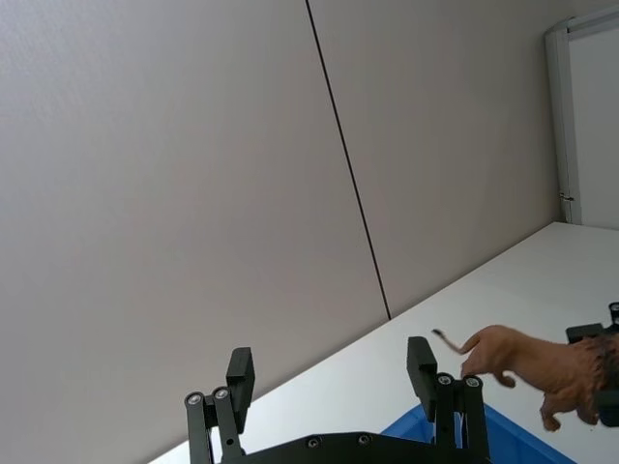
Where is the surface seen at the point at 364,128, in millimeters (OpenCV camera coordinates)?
(76, -140, 544)

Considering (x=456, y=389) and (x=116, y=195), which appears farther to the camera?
(x=116, y=195)

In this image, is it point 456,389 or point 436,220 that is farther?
point 436,220

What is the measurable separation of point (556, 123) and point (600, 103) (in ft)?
0.250

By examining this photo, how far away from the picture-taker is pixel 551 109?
724mm

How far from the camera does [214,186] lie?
0.456 m

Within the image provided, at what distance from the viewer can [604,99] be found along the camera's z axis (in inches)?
24.28

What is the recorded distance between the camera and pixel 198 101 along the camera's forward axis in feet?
1.437

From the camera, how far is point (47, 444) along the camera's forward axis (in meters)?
0.400

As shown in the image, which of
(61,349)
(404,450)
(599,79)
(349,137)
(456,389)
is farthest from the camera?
(599,79)

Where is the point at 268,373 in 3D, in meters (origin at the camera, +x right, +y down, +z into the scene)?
(-0.058, 0.199, 0.514)

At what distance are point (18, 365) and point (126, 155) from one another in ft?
0.786

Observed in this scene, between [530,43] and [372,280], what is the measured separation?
516mm

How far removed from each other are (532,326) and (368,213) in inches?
10.39

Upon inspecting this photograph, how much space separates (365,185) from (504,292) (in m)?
0.276

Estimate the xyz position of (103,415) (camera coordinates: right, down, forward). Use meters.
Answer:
(-0.232, 0.212, 0.423)

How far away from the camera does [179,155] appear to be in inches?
17.09

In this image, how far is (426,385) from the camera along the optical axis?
5.91 inches

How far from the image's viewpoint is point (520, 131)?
0.693m

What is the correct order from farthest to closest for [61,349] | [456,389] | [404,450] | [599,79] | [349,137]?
[599,79], [349,137], [61,349], [456,389], [404,450]

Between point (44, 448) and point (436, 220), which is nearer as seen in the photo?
point (44, 448)

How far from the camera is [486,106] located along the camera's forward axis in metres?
0.646

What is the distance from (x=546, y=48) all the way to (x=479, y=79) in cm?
15.7
